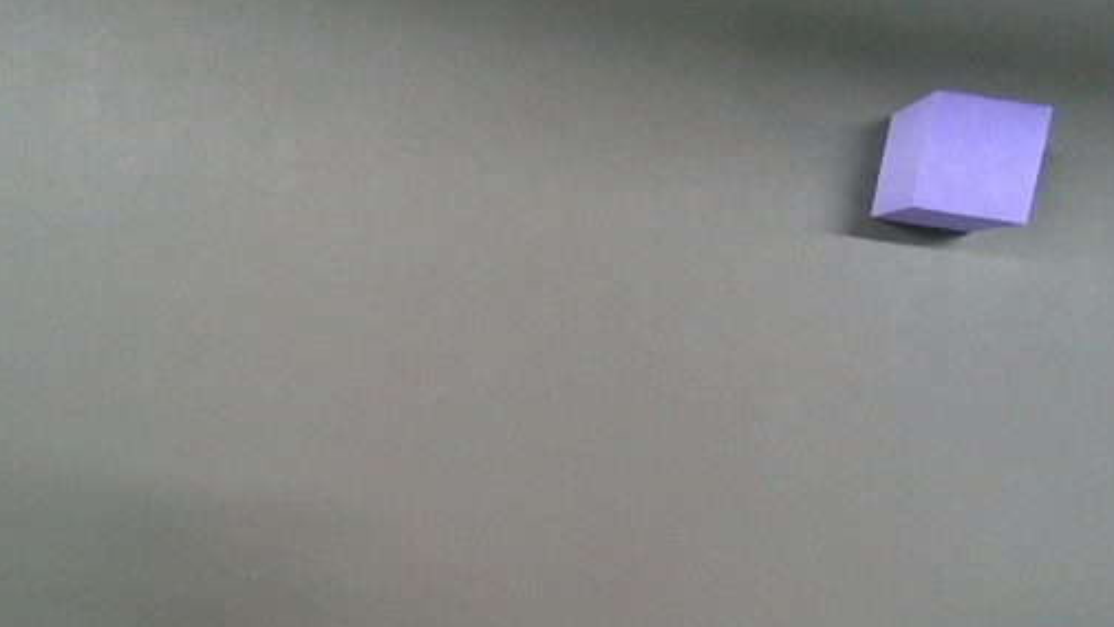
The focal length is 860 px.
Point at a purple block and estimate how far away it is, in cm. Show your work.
Position in the image: (960, 164)
Opposite edges: (886, 149), (1036, 174)
Apparent size = √((1036 − 886)² + (174 − 149)²) = 152 px
True size ≈ 7.7 cm
Depth = focal length × true size ÷ apparent size = 860 × 7.7 ÷ 152 = 43.6 cm
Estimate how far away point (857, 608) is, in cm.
54.2
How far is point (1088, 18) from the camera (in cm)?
48.4
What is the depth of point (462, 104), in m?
0.504
